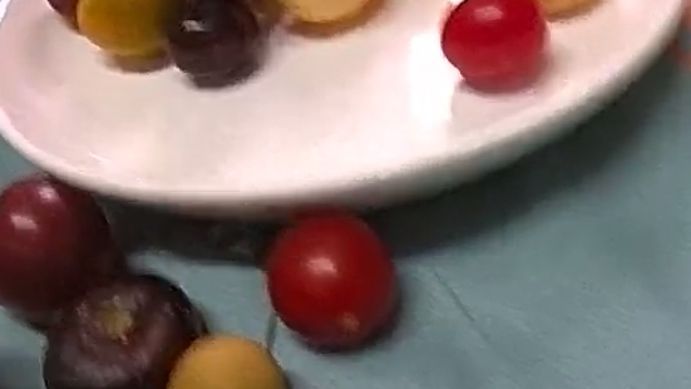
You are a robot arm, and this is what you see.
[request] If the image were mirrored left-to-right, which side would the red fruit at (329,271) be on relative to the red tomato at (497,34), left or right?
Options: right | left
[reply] right
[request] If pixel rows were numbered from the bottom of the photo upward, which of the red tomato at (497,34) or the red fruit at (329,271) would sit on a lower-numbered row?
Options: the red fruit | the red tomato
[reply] the red fruit
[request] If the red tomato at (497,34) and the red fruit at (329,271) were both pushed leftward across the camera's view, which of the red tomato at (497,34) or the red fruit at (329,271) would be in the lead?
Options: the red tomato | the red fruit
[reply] the red fruit
